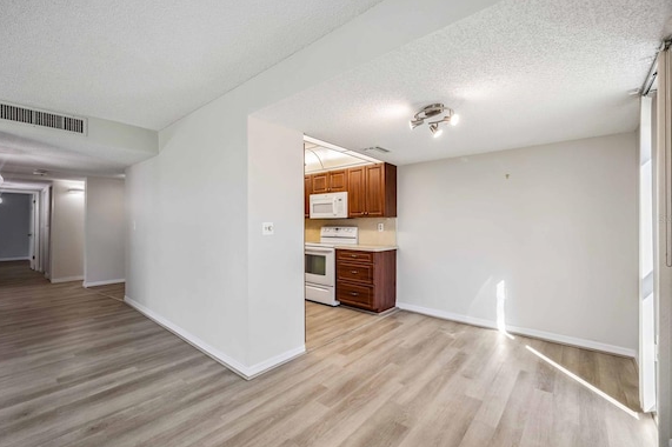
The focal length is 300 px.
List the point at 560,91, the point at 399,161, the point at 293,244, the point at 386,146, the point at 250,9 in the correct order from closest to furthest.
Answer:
the point at 250,9
the point at 560,91
the point at 293,244
the point at 386,146
the point at 399,161

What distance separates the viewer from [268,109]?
2.44 metres

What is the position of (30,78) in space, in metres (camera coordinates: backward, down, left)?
(-2.37, -1.22, 2.58)

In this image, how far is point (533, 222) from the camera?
3.60 meters

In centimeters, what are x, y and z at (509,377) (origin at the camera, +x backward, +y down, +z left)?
(-266, 132, -148)

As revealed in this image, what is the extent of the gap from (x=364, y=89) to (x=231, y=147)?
1.34 m

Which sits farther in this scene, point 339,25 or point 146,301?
point 146,301

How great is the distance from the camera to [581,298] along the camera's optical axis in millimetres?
3336

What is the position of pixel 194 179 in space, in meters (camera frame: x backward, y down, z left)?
(-3.19, -0.49, 1.56)

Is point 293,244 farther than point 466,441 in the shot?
Yes

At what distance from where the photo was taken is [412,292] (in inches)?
181

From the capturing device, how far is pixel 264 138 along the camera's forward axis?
269cm

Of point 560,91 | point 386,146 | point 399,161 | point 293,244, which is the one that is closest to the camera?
point 560,91

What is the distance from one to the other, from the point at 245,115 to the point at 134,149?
2.11 m

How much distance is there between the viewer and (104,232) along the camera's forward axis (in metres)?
6.26

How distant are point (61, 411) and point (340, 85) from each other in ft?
9.84

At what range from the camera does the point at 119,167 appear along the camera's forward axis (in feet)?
15.6

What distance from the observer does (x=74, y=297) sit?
5.12 meters

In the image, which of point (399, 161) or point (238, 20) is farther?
point (399, 161)

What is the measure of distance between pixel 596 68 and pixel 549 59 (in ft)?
1.17

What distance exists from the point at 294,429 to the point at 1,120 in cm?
389

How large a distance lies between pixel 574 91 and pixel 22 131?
4972 millimetres

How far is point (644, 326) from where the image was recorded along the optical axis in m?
2.21
